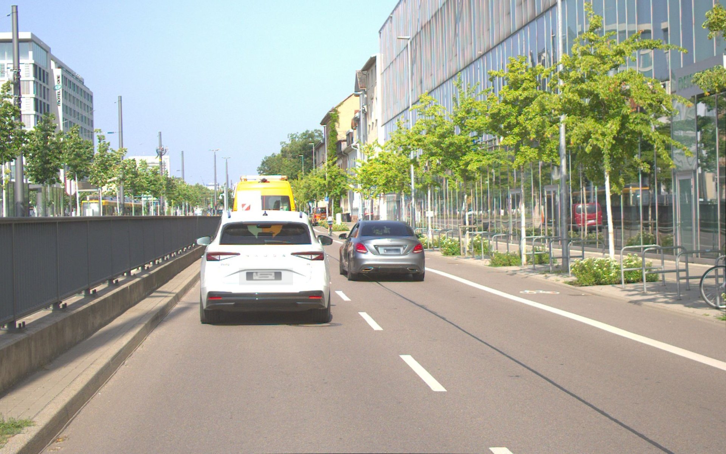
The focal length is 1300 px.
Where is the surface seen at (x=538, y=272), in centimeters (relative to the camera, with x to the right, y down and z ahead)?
(497, 138, 3625)

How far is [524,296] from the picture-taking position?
2708cm

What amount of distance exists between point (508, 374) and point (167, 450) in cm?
519

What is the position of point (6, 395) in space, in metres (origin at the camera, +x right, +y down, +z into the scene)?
(-2.73, 1.32, 9.98)

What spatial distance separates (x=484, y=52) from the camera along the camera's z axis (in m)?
67.0

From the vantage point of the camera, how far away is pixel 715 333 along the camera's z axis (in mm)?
18505

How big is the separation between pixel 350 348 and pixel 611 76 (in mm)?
13955

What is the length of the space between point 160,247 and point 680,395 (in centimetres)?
1490

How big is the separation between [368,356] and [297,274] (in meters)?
2.31

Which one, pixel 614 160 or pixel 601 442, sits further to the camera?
pixel 614 160

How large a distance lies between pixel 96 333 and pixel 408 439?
6.35 m

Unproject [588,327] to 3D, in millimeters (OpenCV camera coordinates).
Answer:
(3397, 1550, 19265)

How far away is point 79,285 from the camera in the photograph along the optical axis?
1494 centimetres

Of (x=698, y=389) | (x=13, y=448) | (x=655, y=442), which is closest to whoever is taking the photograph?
(x=13, y=448)

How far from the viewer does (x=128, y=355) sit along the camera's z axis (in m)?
14.0

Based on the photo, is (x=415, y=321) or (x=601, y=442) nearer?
(x=601, y=442)

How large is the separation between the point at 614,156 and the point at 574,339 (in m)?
10.1

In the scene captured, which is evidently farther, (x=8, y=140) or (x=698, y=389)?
(x=8, y=140)

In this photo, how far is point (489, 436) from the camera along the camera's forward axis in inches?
385

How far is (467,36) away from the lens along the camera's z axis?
72232mm

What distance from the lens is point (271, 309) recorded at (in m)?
17.0

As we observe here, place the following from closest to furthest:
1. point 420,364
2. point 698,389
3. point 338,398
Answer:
point 338,398 → point 698,389 → point 420,364

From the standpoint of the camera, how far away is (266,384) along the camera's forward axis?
12648mm
